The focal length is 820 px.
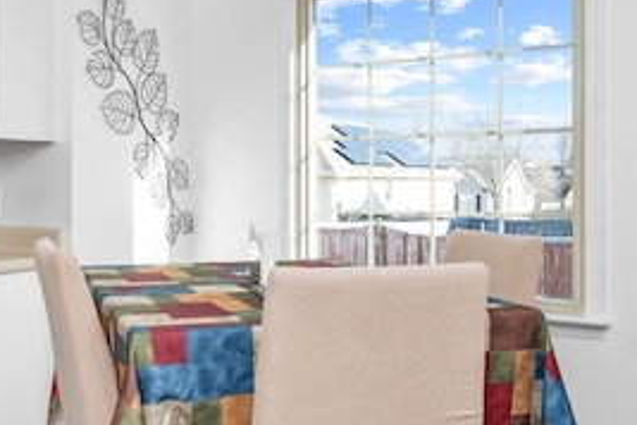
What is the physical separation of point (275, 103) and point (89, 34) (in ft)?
2.86

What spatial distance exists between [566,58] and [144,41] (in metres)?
1.80

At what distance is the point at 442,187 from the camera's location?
132 inches

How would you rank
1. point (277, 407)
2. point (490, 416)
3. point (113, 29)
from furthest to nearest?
point (113, 29)
point (490, 416)
point (277, 407)

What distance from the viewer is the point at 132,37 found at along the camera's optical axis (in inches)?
139

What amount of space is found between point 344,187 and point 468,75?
733 millimetres

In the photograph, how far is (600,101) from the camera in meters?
2.93

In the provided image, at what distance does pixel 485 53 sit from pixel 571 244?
0.80 metres

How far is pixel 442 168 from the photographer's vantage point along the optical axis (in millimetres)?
3358

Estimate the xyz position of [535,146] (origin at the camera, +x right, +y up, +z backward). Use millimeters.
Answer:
(822, 256, -3149)

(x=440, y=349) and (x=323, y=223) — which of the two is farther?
(x=323, y=223)

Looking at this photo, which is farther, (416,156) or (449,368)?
(416,156)

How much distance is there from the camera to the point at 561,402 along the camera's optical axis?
1.89 meters

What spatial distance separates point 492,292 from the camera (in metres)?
2.53

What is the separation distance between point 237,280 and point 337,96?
1502 mm

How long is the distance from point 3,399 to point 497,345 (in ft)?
6.56

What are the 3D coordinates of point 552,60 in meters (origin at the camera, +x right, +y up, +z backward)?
(0.88, 0.58, -3.10)

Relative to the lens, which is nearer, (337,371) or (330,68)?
(337,371)

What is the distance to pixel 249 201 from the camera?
3740mm

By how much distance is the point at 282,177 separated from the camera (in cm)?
364

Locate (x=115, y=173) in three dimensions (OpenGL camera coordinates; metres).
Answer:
(-0.87, 0.17, -3.44)

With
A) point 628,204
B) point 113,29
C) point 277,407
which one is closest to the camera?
point 277,407

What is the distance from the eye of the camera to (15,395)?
10.1 ft
